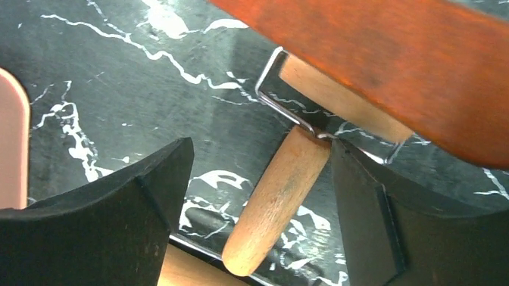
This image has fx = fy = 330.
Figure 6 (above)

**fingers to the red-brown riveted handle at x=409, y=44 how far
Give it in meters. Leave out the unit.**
0.098

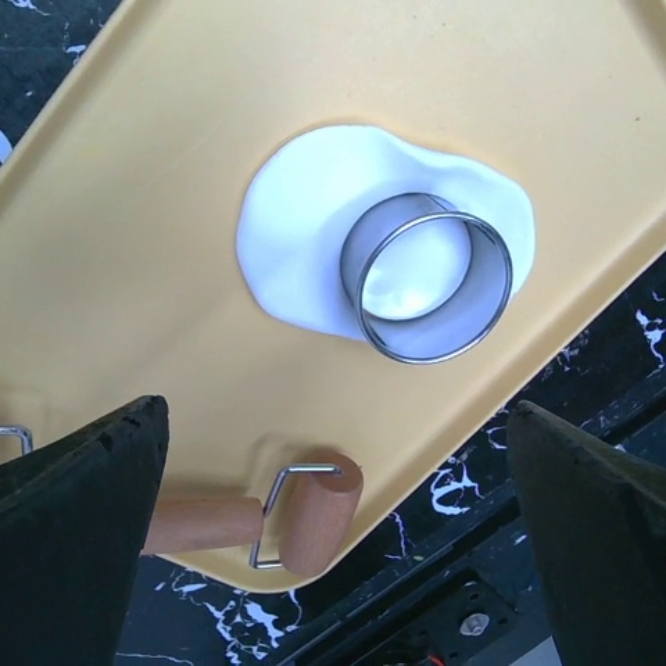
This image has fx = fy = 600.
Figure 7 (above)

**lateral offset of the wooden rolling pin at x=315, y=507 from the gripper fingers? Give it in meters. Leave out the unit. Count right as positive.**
-0.010

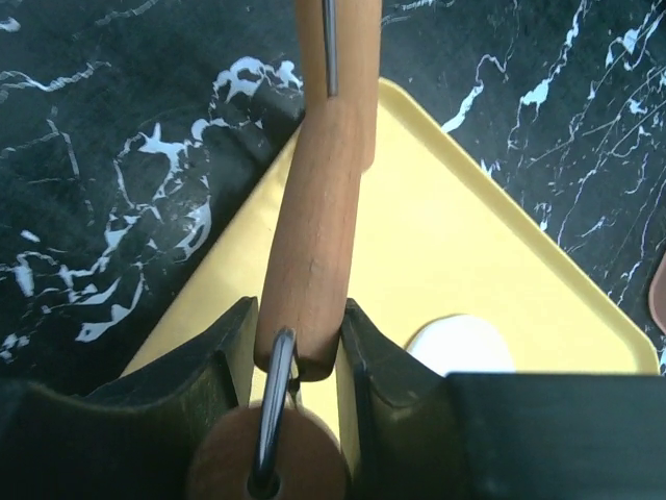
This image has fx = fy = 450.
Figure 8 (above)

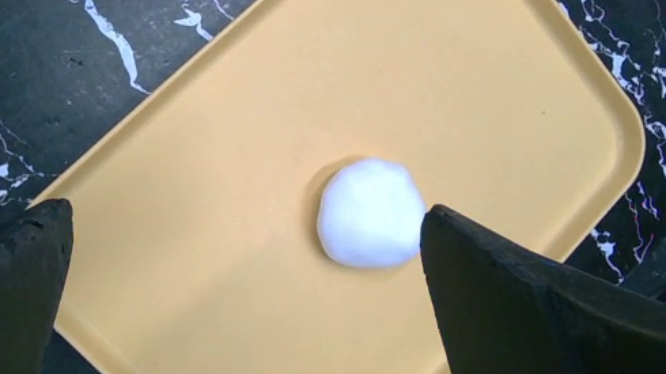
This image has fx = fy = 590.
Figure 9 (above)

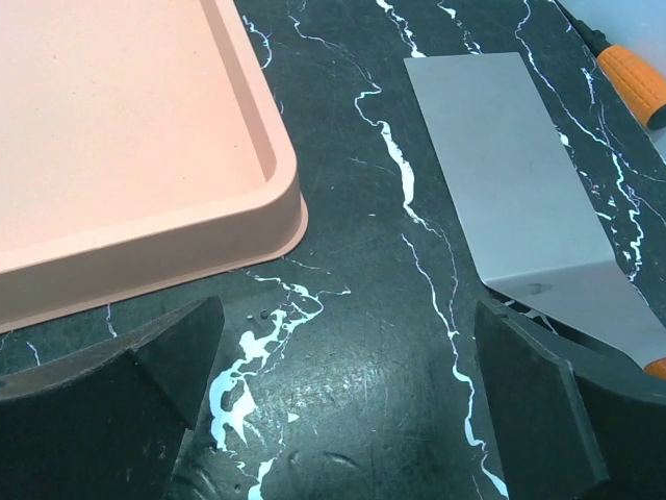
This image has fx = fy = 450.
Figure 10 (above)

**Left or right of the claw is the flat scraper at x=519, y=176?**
right

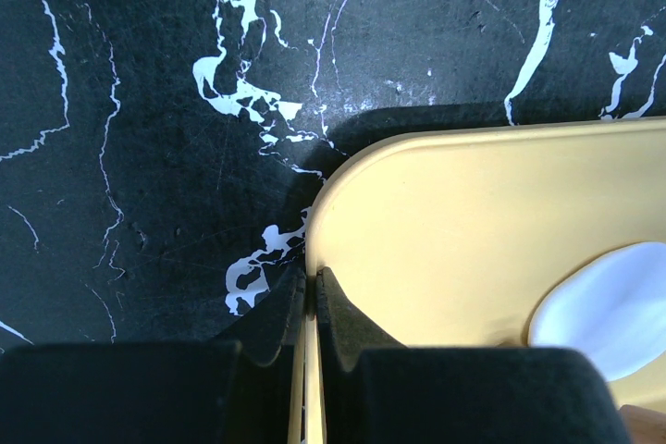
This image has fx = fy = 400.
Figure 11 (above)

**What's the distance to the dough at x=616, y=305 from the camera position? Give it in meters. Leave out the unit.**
0.192

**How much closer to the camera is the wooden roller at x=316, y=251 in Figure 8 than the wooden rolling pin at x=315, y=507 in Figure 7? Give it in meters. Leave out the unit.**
0.137

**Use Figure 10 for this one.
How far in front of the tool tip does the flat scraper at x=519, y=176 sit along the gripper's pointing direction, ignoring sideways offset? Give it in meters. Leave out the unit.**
0.089

